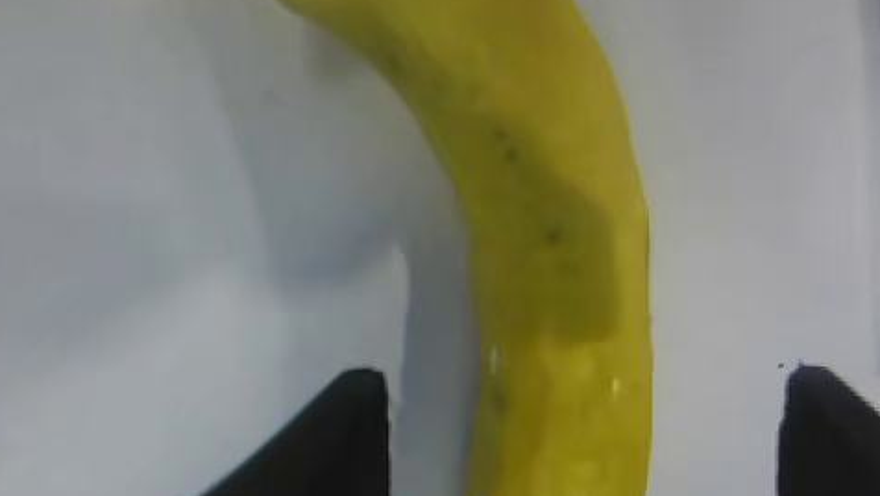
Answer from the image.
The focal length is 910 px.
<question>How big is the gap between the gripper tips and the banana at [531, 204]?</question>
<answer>roughly 42 mm</answer>
